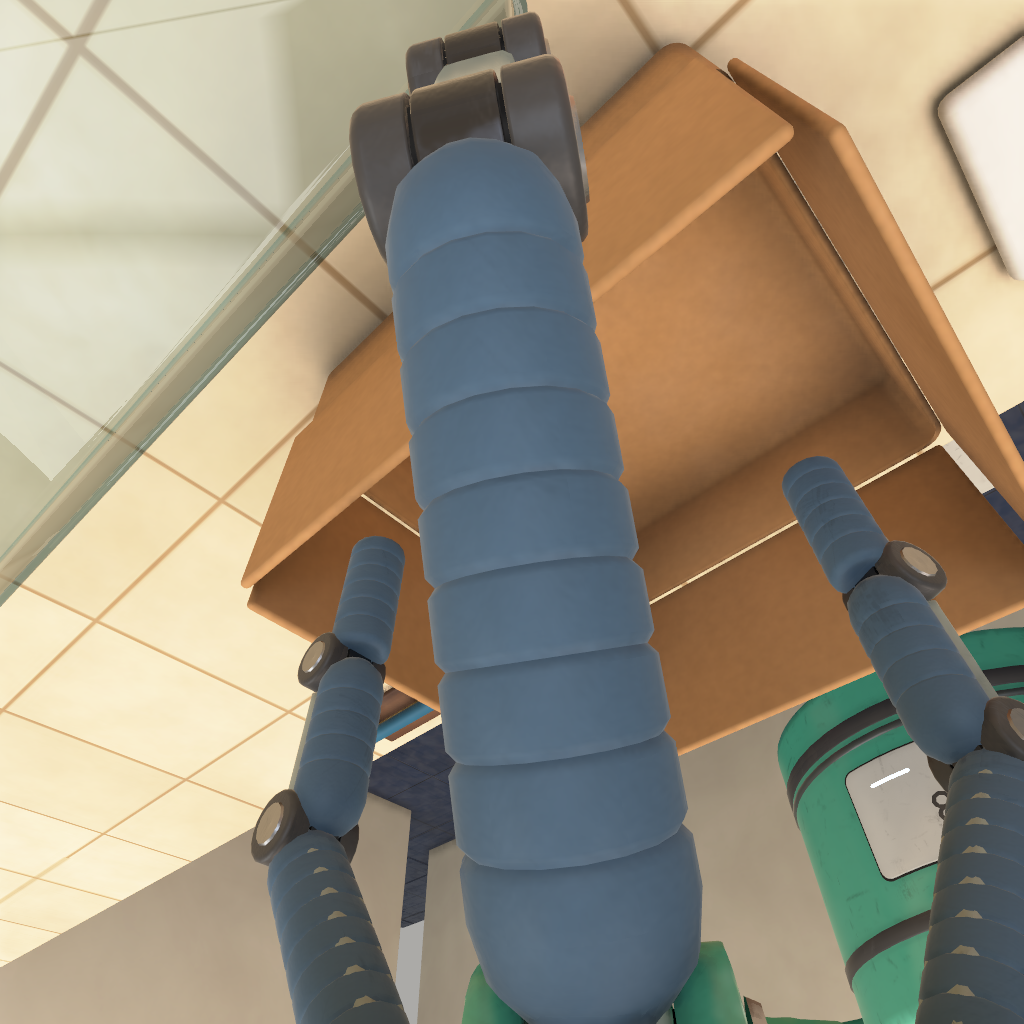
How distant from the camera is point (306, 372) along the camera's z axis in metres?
0.352

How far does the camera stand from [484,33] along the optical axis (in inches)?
3.38

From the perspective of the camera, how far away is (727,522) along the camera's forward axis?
37.4 cm

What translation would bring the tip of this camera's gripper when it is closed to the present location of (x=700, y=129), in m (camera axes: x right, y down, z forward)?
(0.036, -0.074, 0.003)

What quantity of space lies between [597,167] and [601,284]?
7.4cm

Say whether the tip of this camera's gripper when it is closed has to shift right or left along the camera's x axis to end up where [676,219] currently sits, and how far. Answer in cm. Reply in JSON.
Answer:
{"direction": "right", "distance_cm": 2.5}

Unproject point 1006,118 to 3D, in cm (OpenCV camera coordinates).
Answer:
(19.5, -15.5, 26.9)

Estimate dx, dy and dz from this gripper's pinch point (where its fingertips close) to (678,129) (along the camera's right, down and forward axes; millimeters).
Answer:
(33, -80, 14)

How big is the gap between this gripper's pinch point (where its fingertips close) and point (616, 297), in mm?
173

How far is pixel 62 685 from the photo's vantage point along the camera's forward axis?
20.77 inches

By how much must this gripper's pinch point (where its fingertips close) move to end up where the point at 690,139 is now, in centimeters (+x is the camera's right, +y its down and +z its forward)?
(3.3, -7.1, 0.4)

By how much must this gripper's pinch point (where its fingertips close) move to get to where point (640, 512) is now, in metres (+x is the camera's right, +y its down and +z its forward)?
(0.065, 0.026, 0.242)

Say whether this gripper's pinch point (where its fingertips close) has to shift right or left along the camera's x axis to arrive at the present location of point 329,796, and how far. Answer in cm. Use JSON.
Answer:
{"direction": "left", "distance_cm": 5.1}

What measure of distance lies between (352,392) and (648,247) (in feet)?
0.493

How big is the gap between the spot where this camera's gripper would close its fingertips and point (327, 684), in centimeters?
8.8

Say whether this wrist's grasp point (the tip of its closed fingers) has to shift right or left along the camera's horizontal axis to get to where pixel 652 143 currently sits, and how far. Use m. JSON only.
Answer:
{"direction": "right", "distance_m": 0.027}

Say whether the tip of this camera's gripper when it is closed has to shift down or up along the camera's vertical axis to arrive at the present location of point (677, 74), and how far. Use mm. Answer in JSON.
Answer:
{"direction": "up", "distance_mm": 112}

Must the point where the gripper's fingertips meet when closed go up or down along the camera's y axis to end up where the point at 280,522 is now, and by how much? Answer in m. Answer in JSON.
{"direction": "down", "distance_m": 0.029}

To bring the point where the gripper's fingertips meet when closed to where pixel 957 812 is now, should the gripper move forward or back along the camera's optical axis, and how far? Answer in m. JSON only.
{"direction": "back", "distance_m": 0.059}

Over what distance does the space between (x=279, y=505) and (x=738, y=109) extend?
0.640ft
